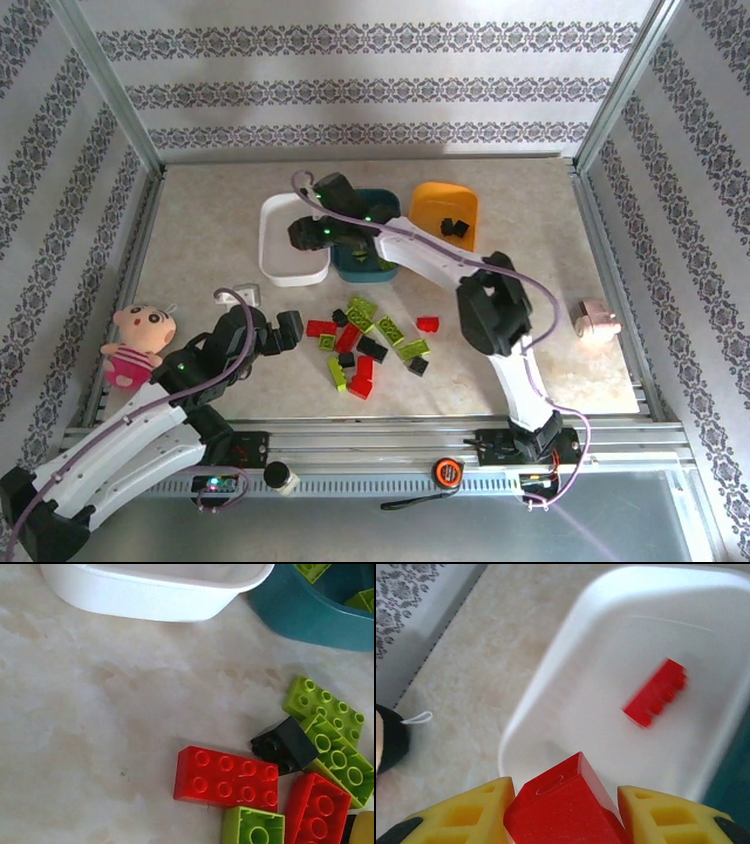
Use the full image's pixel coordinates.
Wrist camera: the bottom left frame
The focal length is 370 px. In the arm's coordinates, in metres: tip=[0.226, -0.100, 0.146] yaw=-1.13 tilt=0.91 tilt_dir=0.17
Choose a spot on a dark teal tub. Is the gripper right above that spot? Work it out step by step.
Dark teal tub: at (339, 628)
Going straight down, the gripper lands at: (85, 842)
Offset right in the image ≈ 0.166 m
Offset up in the image ≈ 0.148 m
Image right, in the arm's axes = (cos(yaw), sin(yaw)) = (cos(-1.13), sin(-1.13)) = (0.427, -0.904)
Image up, in the arm's axes = (-sin(yaw), cos(yaw)) = (0.904, 0.427)
Move = offset right · image right + offset up · image up = 0.166 · (0.427, -0.904) + 0.148 · (0.904, 0.427) = (0.205, -0.087) m
New position = tip + move = (0.226, -0.100) + (0.205, -0.087) = (0.431, -0.187) m
Length of the move = √(0.205² + (-0.087)²) = 0.223 m
Lined up (within 0.02 m)? 0.223 ≥ 0.02, so no
